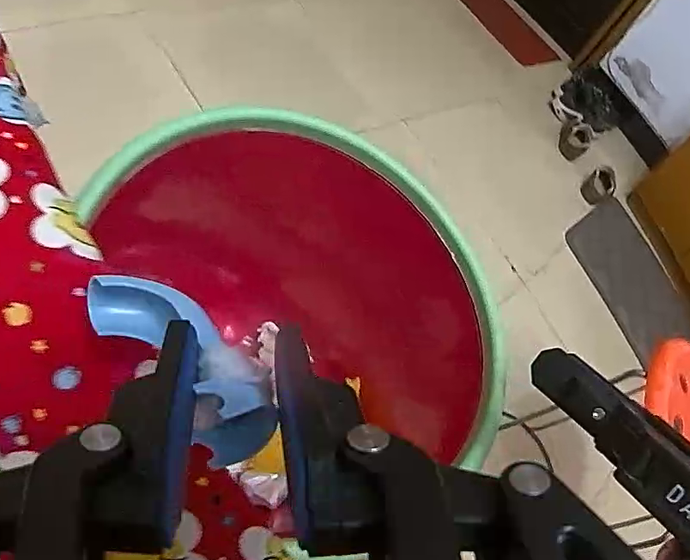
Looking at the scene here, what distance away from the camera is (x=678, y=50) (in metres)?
1.705

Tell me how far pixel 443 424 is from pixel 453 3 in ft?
6.433

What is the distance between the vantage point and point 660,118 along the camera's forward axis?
6.162 ft

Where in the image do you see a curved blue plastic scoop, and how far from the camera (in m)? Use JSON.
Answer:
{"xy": [132, 313], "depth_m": 0.145}

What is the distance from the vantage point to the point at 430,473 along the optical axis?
2.94 inches

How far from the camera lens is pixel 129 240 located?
0.294m

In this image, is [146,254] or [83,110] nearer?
[146,254]

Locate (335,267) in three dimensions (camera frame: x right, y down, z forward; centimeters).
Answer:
(-0.7, -0.9, 39.0)

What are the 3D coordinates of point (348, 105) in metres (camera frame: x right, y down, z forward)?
(0.017, -0.410, 1.206)

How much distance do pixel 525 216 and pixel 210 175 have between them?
3.812ft

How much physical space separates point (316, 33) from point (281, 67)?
21.6 cm

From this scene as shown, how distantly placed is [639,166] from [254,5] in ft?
5.371

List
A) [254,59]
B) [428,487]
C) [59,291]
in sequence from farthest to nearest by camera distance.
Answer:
[254,59] → [59,291] → [428,487]

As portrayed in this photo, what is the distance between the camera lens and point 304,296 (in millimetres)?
432

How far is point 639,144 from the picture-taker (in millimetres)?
1962

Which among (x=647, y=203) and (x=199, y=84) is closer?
(x=199, y=84)

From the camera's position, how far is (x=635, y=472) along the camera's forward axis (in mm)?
149

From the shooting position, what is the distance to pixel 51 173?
0.196 meters
